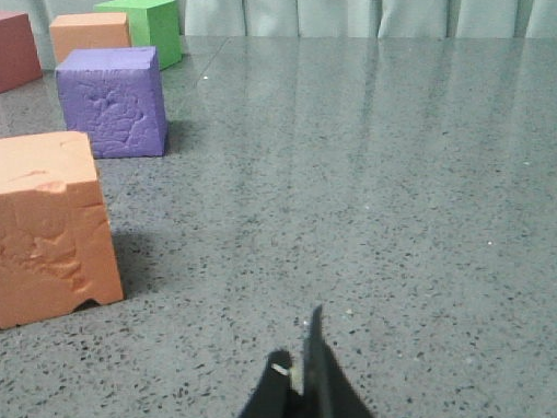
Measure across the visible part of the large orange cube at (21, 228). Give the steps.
True size ≈ 8.1 cm
Endpoints: (3, 138), (40, 319)
Size in the image = √((40 − 3)² + (319 − 138)²) = 185 px
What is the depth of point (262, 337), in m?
0.217
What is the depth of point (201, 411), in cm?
18.6
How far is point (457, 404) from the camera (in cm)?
18.9
